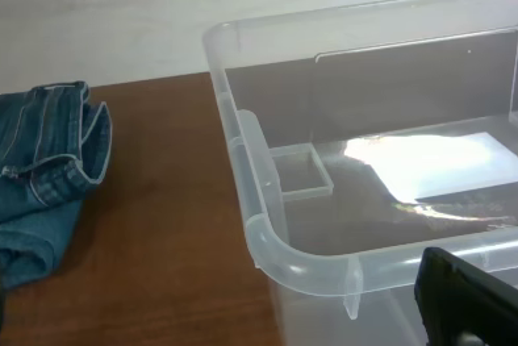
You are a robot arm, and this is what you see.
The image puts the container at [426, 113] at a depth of 42.0cm.
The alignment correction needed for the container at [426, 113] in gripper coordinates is 21.1cm right and 10.5cm down.
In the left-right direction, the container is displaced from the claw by 21.1cm right.
